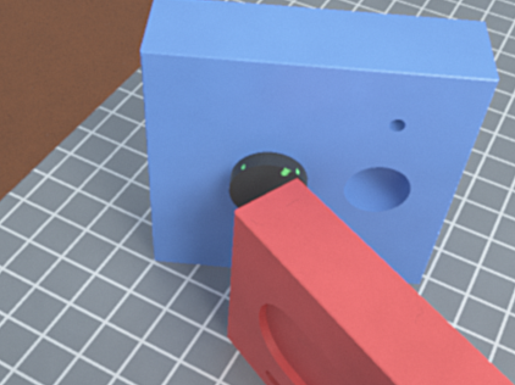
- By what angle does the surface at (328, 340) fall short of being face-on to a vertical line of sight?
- Approx. 90 degrees.
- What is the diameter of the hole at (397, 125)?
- Approx. 0.2 in.
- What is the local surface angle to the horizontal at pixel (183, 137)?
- Approx. 90 degrees.
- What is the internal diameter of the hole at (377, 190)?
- Approx. 1.0 in.
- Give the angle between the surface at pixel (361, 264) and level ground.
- Approx. 0 degrees.
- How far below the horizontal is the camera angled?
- Approx. 47 degrees.
